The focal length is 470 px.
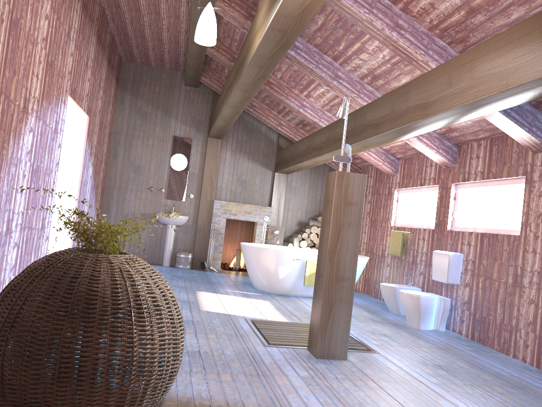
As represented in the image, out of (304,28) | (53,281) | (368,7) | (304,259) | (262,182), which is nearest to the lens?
(53,281)

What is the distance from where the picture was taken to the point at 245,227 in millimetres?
10253

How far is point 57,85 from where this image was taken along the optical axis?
4678 millimetres

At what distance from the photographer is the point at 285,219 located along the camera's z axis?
923 centimetres

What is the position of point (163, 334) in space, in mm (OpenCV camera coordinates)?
(-507, 619, 2219)

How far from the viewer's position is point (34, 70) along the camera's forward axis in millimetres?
3947

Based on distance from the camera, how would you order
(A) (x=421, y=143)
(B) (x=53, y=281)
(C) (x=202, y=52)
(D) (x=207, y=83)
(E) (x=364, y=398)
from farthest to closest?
(D) (x=207, y=83)
(C) (x=202, y=52)
(A) (x=421, y=143)
(E) (x=364, y=398)
(B) (x=53, y=281)

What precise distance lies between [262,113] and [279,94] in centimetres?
153

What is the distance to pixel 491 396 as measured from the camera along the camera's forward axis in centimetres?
322

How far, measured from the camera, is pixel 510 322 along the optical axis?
454 cm

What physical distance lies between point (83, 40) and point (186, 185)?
12.1 feet

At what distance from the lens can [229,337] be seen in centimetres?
398

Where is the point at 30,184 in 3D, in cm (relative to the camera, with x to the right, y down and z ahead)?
(-216, -17, 422)

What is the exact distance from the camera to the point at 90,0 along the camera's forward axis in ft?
18.4

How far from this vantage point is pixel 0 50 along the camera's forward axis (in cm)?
322

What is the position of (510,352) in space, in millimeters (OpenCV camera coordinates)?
(2293, 1422, 4494)

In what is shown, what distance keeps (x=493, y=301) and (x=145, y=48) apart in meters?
6.39

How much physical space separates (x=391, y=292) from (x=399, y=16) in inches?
138

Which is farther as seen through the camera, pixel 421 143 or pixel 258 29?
pixel 421 143

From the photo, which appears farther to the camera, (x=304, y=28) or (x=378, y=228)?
(x=378, y=228)

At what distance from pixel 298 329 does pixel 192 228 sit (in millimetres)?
4683

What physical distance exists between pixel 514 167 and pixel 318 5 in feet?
9.46

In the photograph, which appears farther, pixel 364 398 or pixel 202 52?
pixel 202 52
